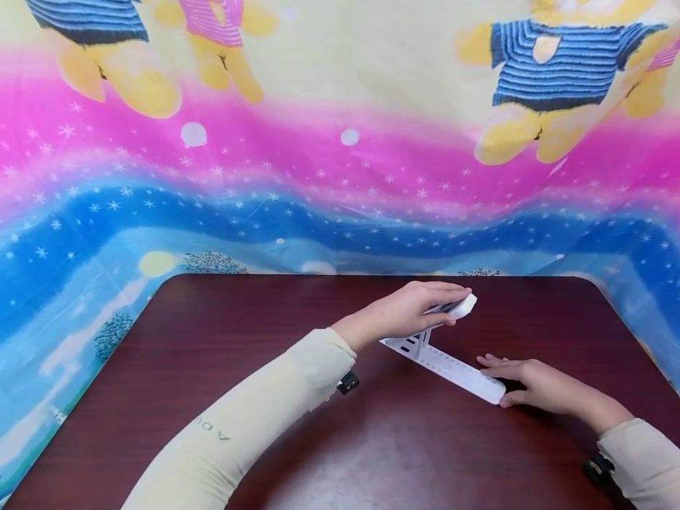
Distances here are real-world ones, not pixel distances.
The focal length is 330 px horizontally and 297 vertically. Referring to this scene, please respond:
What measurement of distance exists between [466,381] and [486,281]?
0.331 meters

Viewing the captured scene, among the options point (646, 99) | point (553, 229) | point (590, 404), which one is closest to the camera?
point (590, 404)

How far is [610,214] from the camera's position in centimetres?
59.6

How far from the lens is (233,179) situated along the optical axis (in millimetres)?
607

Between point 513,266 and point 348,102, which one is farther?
point 513,266

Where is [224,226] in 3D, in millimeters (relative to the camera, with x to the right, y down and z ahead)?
(-217, -61, 659)

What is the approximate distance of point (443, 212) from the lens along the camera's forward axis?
576mm

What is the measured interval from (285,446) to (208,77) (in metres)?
0.603

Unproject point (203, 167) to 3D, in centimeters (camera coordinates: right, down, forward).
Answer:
(-22.2, -15.9, 57.2)

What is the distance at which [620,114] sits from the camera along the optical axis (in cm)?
48.2

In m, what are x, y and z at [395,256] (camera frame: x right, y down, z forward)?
(0.119, 0.003, 0.707)

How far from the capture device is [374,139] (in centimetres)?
50.4

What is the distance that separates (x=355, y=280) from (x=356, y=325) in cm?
38.0

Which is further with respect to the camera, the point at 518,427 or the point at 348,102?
the point at 518,427

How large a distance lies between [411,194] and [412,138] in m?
0.108

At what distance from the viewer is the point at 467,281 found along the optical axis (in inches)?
31.13

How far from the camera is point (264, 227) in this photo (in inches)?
26.87

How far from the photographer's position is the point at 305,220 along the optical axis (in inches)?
26.37

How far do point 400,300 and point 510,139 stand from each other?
0.970 feet

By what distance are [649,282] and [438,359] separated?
0.449m

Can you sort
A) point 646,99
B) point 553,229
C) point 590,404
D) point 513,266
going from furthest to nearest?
point 513,266 → point 553,229 → point 646,99 → point 590,404

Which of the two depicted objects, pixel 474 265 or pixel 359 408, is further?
pixel 474 265

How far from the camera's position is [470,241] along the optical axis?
65.3 centimetres
